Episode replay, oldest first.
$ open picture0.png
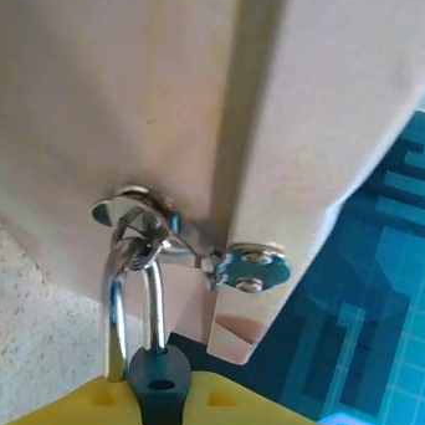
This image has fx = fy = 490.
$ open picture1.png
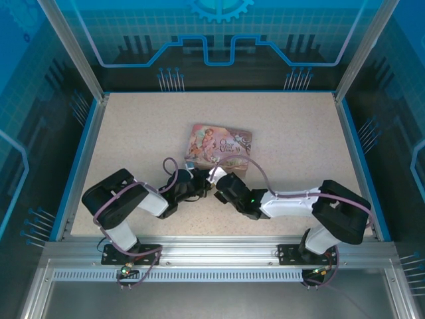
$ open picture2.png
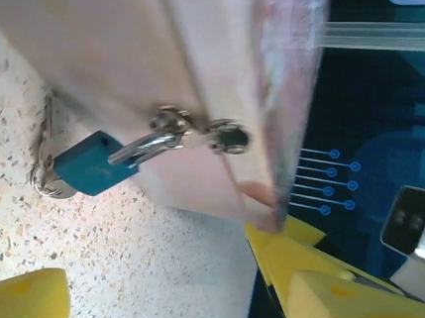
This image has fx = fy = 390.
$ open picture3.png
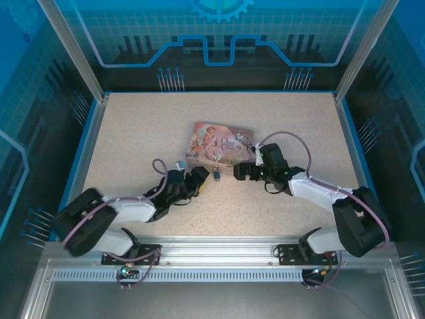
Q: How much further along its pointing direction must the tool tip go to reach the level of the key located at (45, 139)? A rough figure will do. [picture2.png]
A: Looks like 3 inches.
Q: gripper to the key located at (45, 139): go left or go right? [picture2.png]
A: Easy: left.
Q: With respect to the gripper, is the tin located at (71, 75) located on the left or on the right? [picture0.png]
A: I'd say left.
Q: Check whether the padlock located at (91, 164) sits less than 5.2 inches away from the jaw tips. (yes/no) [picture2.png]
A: yes
